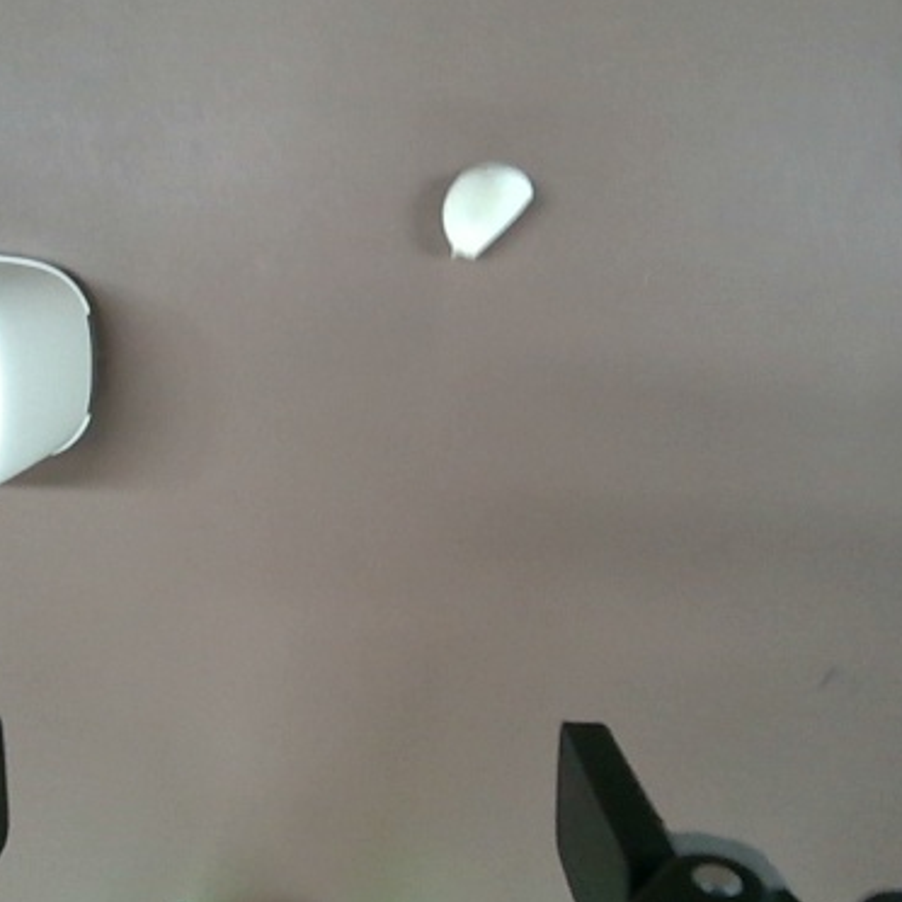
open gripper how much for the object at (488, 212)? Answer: about 2.6 inches
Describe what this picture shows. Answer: A small pale piece, rounded with one straight edge, lies on a plain grey-brown surface, with part of a white object at the left edge and black gripper parts at the bottom.
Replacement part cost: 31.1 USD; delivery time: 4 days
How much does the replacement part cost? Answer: 31.1 USD
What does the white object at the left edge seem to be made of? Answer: Smooth, hard material, possibly plastic
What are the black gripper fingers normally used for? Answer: They are used to grasp and hold objects.
